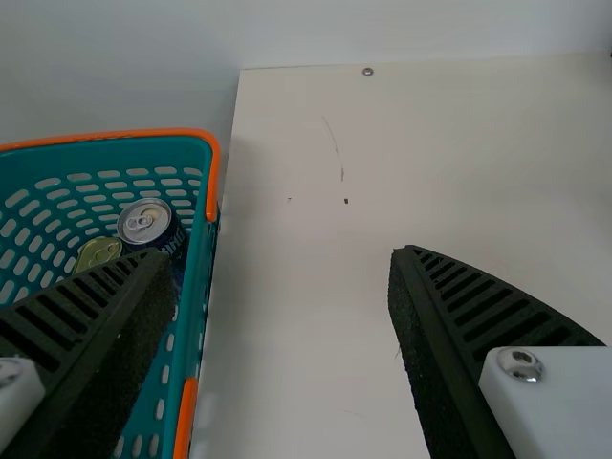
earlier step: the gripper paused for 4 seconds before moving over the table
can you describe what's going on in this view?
a gripper with two dark ribbed fingers is held over a pale, mostly bare surface with a few marks on it. on the left there's a teal plastic basket with an orange rim, and some drink cans are inside it.
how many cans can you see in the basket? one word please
two
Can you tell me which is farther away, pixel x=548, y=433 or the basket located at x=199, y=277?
basket located at x=199, y=277
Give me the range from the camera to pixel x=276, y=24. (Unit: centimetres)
45.5
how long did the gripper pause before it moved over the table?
it paused for 4 seconds.
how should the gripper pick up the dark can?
close gently around its sides and lift it straight up, so it doesn't get dented or catch on the basket.
